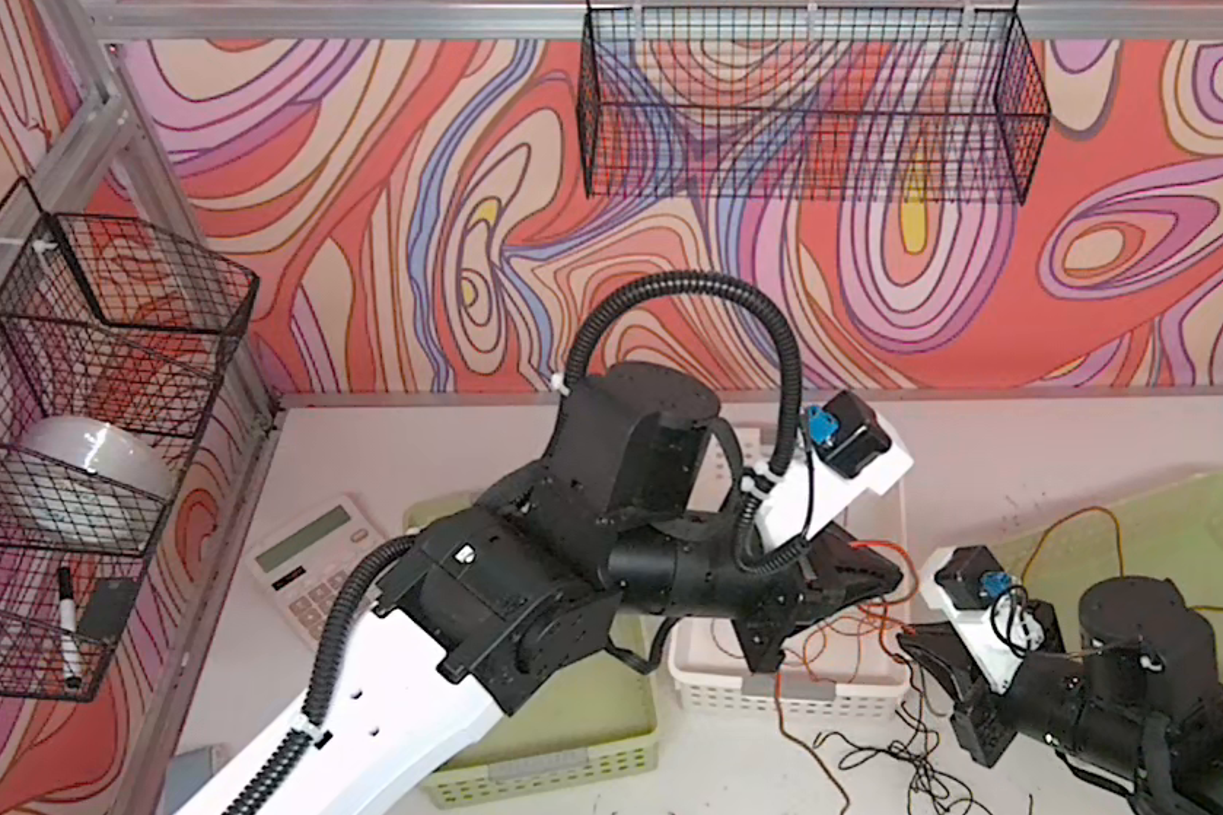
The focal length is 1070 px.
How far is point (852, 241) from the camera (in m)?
1.145
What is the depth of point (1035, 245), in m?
1.150
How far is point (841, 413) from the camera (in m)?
0.528
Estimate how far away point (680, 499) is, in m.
0.512
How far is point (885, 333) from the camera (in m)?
1.234
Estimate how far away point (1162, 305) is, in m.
1.214
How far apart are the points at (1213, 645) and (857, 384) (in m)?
0.747
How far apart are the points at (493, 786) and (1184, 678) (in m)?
0.565
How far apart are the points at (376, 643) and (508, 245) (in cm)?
75.2
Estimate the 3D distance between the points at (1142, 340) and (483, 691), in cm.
102.2
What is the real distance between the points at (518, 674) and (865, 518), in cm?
69.4
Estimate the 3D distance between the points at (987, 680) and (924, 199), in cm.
60.7
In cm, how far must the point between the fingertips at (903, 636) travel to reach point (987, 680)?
10.6
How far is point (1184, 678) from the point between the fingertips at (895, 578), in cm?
16.4
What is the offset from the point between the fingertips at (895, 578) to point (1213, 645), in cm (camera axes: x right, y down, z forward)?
16.4, 3.3, -4.8
